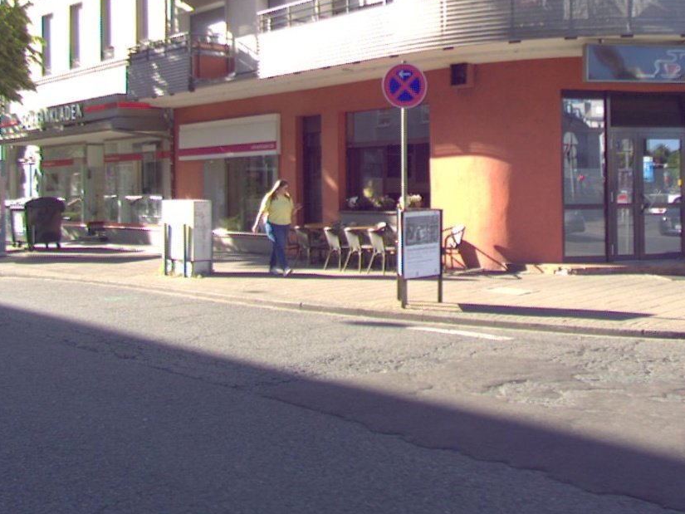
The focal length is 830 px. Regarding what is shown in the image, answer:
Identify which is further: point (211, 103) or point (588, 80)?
point (211, 103)

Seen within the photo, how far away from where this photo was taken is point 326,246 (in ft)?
53.6

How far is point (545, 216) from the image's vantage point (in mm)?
14160

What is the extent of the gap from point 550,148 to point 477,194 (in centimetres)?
155

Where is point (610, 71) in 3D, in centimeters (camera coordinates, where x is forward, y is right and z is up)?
(1269, 429, 286)

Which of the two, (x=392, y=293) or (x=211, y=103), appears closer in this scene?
(x=392, y=293)

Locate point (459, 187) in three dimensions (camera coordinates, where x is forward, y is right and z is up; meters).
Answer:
(15.10, 2.18, 1.24)

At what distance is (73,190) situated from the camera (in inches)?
1211

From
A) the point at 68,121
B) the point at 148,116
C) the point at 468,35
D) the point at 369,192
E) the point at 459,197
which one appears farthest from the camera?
the point at 68,121

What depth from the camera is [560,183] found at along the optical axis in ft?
46.0

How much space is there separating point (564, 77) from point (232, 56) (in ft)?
30.7

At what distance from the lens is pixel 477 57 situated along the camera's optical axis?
13.6 metres

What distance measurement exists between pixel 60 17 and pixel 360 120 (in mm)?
15767

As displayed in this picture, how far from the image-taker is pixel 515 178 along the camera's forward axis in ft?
46.9

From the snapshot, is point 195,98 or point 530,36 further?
point 195,98

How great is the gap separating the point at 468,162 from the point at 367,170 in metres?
3.56

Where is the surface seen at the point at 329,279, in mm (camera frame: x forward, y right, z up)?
(15822, -208, -400)

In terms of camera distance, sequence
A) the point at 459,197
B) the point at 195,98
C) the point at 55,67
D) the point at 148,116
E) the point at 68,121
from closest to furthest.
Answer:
1. the point at 459,197
2. the point at 195,98
3. the point at 148,116
4. the point at 68,121
5. the point at 55,67

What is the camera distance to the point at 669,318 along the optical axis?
10.2 metres

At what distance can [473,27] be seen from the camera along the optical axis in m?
13.0

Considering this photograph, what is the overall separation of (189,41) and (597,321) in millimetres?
15763

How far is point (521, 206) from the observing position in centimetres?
1430

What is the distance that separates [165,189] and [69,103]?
696 cm
